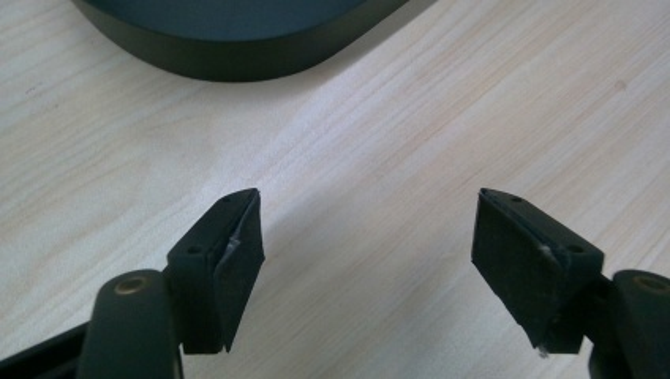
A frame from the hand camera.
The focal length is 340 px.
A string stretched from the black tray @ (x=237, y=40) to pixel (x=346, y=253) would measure 3 inches.
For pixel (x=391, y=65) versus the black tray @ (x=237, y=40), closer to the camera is the black tray @ (x=237, y=40).
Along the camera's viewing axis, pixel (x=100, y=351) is 2 inches out.
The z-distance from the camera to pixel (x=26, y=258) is 5 inches.
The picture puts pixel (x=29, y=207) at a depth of 5 inches.
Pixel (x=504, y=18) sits 7 inches from the camera.
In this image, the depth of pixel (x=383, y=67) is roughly 6 inches.
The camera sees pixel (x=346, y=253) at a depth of 5 inches.
